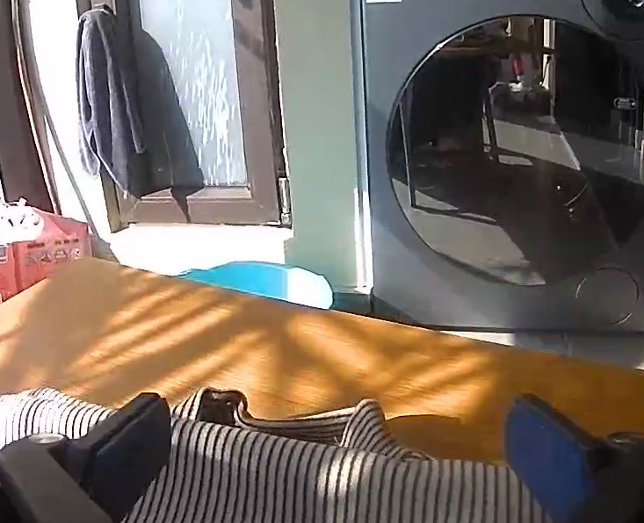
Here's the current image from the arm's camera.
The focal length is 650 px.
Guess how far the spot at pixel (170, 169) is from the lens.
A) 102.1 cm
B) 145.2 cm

B)

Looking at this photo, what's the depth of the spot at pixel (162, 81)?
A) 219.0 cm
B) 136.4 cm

B)

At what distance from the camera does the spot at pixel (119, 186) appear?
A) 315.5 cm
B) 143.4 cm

B)

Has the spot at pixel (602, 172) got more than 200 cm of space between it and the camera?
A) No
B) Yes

A)

